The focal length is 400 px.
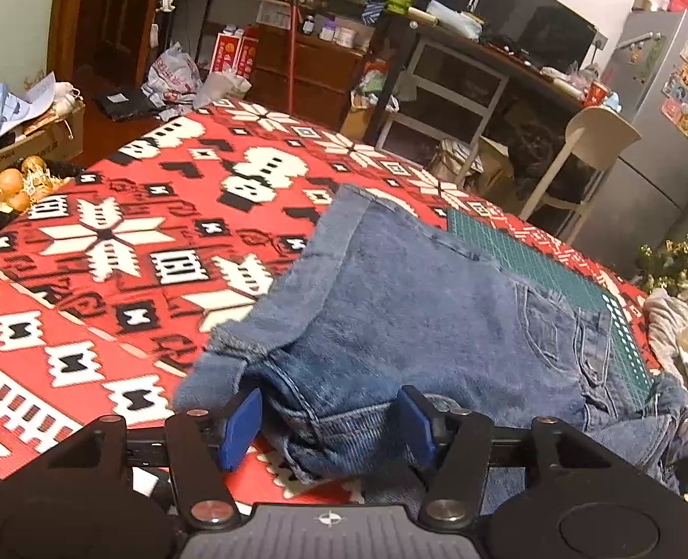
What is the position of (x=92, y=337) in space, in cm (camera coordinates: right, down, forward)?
(-14.0, 3.0, 18.8)

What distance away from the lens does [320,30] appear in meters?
1.513

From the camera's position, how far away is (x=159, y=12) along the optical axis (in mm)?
1406

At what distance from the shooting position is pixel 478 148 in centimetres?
122.2

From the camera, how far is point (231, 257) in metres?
0.277

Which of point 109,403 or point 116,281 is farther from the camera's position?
point 116,281

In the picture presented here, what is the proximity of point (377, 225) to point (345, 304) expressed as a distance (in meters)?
0.119

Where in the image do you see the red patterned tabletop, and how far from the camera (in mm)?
[92, 250], 233 mm

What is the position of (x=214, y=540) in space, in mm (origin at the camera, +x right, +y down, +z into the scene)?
(-20, 40, 49)

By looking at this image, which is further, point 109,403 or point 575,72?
point 575,72

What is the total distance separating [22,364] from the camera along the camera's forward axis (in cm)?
15.6

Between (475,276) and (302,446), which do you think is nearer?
(302,446)

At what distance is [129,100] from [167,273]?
1.765m

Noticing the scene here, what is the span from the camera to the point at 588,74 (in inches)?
57.97

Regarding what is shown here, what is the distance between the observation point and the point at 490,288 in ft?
1.051

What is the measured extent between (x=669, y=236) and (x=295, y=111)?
6.019ft

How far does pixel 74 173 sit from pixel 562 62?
2.101 m

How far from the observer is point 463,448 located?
82mm
